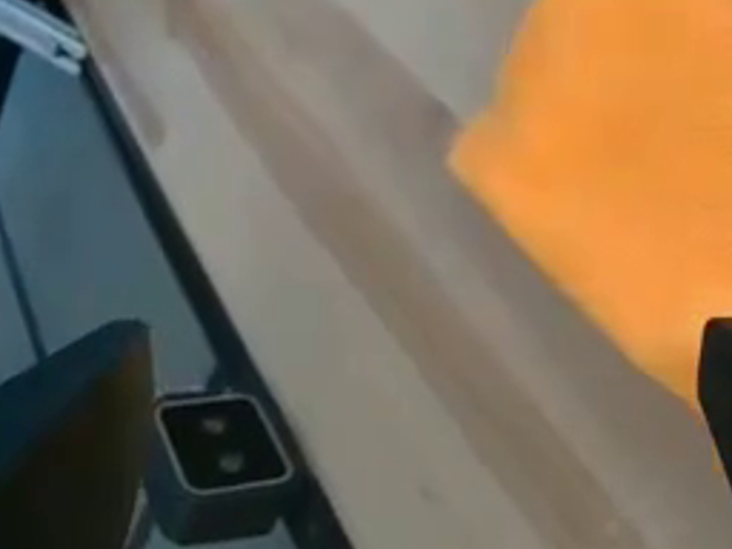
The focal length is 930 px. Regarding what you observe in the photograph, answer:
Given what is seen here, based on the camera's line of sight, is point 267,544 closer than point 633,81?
No

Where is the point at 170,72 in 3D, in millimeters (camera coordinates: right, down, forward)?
(-100, -102, 468)

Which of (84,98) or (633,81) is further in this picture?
(84,98)

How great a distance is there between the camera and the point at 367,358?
0.333 metres

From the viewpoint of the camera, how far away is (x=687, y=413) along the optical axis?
0.771ft

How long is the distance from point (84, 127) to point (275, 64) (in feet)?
0.699

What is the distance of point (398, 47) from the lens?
1.082ft

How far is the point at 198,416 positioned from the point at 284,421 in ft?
0.117

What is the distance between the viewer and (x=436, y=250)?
30.8 cm

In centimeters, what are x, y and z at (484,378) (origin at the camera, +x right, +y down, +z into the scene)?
(3.6, 3.1, 28.9)

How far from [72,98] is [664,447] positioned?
1.490 ft

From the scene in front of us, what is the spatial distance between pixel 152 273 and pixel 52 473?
0.399 metres

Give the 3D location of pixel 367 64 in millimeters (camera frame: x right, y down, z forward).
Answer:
(0, -78, 343)

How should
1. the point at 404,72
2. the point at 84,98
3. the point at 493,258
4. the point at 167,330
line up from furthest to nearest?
1. the point at 84,98
2. the point at 167,330
3. the point at 404,72
4. the point at 493,258

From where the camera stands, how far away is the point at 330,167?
35.7 centimetres

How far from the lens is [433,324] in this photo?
0.308 metres

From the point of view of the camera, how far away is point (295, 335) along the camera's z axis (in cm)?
36.7

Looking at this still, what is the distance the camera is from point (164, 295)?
0.457 meters

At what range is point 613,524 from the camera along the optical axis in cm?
25.1

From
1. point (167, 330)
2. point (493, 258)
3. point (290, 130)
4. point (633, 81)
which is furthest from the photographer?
point (167, 330)

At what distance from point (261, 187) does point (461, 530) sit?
0.170 m

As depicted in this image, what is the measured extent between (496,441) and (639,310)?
2.83 inches

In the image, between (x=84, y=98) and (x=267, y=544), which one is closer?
(x=267, y=544)
